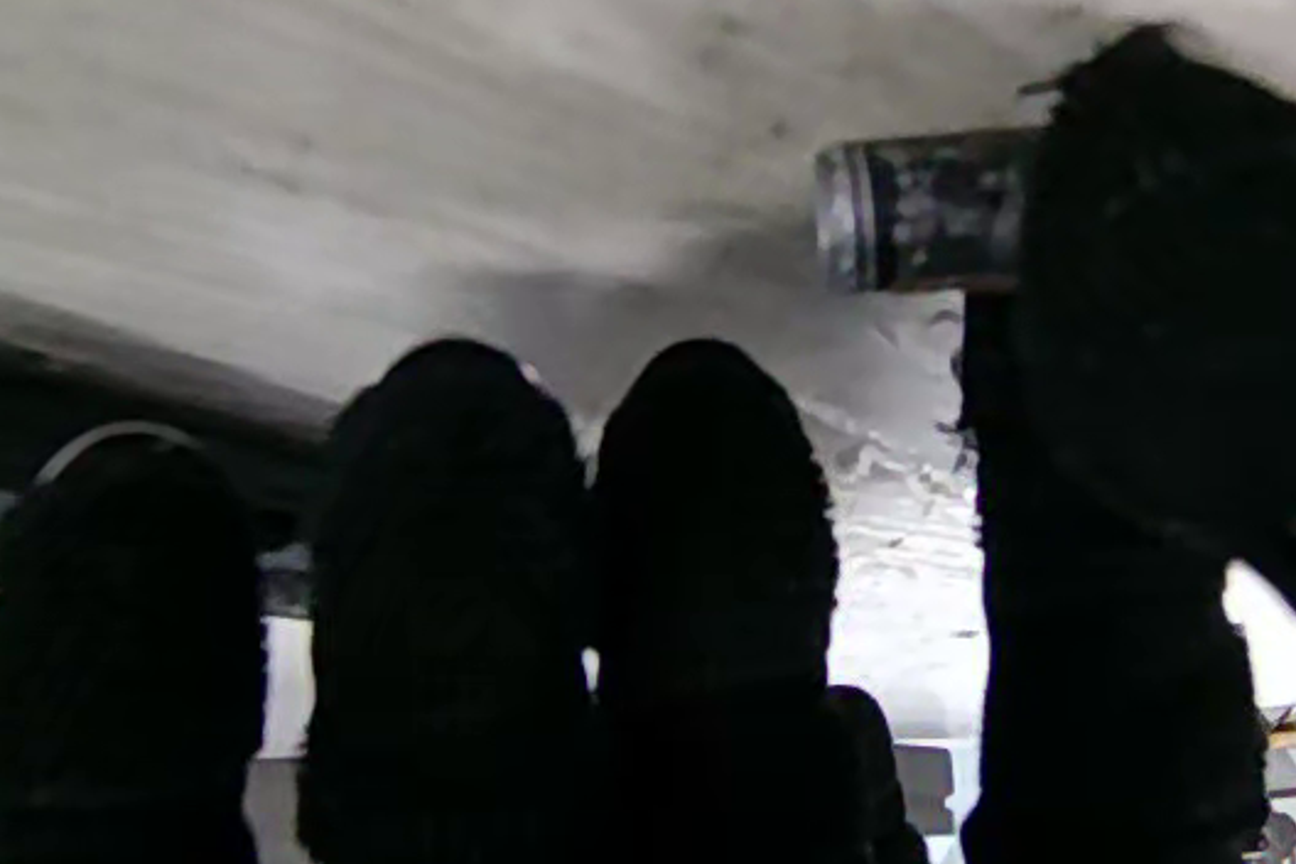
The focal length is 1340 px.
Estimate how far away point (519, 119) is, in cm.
8.4
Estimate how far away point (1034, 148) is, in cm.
8.7
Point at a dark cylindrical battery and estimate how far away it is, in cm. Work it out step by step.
Location: (921, 212)
Edges: (924, 136), (930, 293)
Apparent span = √((930 - 924)² + (293 - 136)²) = 157 px
True span ≈ 1.0 cm
Depth = focal length · true span / apparent span = 1340 · 1.0 / 157 = 8.5 cm
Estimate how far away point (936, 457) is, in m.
0.17
